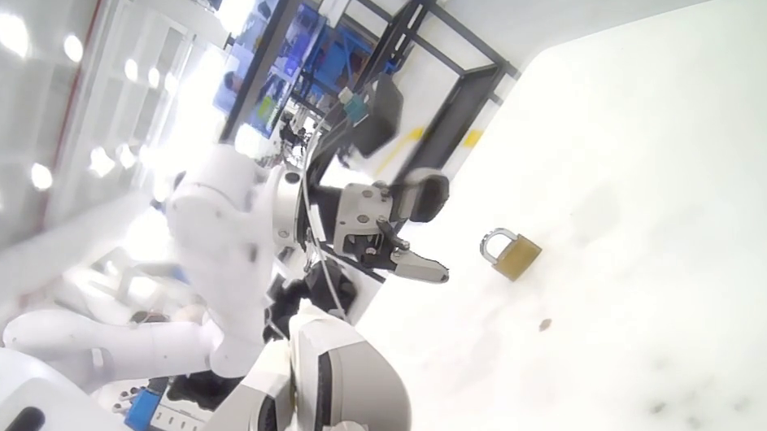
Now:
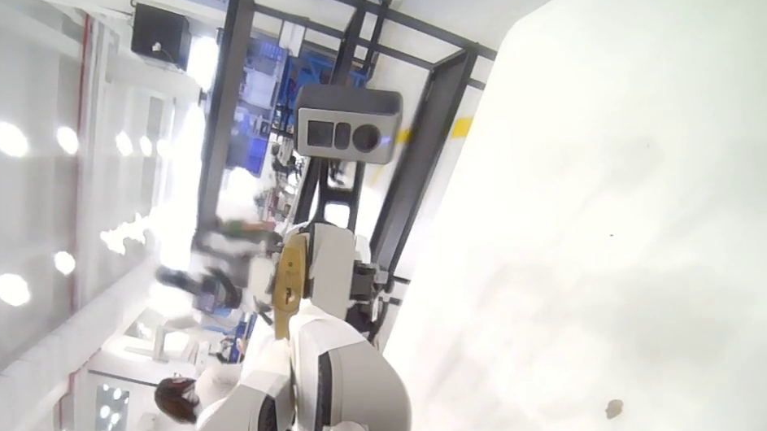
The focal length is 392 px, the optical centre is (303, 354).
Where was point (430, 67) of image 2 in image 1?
[461, 73]
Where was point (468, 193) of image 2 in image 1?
[472, 174]
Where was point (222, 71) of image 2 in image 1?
[272, 26]
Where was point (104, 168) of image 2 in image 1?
[105, 89]
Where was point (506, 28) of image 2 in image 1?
[534, 54]
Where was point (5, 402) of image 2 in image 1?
out of view
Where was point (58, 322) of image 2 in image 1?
[21, 238]
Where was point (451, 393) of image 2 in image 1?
[427, 324]
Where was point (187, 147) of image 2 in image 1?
[197, 89]
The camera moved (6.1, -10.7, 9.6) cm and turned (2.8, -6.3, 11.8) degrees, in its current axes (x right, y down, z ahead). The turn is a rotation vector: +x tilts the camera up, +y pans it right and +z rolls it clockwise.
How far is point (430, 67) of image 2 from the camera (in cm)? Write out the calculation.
Match in image 1: (461, 73)
Lens distortion: too large to triangulate
Depth by eye ≈ 135.4 cm
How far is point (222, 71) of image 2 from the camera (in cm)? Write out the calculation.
Match in image 1: (272, 26)
Lens distortion: too large to triangulate
Depth by eye ≈ 110.7 cm
